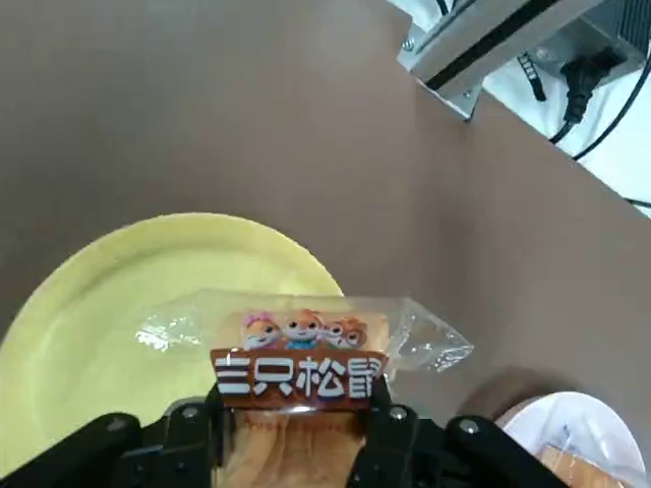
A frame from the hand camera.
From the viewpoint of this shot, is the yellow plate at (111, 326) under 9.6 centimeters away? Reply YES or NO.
NO.

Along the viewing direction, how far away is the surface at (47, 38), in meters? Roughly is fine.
It's about 0.21 meters away.

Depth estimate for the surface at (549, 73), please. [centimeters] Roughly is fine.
The surface at (549, 73) sits about 36 centimeters away.

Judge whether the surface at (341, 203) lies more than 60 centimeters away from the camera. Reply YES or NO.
NO.

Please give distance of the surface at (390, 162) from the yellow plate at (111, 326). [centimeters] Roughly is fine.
Estimated: 20 centimeters.

